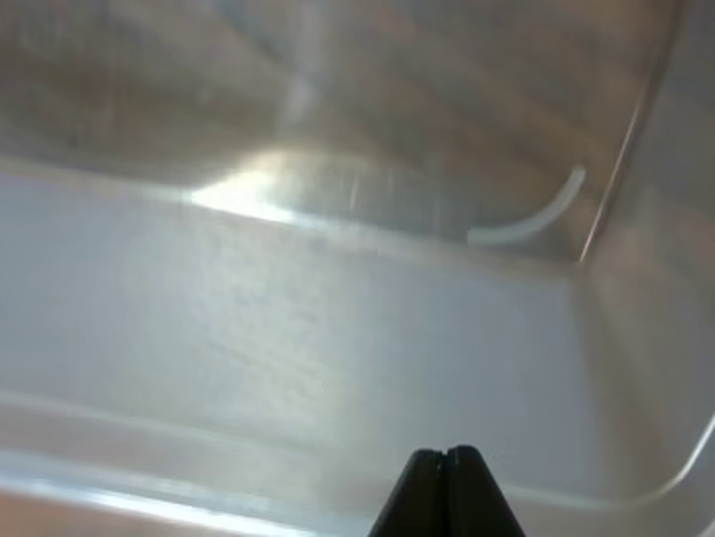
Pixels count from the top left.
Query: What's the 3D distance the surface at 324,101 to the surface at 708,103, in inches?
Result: ~4.1 in
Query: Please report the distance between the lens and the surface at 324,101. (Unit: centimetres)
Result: ~18.0 cm
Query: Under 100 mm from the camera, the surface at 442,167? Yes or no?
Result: no
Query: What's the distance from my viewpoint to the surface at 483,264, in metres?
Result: ~0.194 m
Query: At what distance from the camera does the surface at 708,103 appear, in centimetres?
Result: ~15.5 cm
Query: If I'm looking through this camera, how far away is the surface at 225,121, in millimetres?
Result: ~188 mm
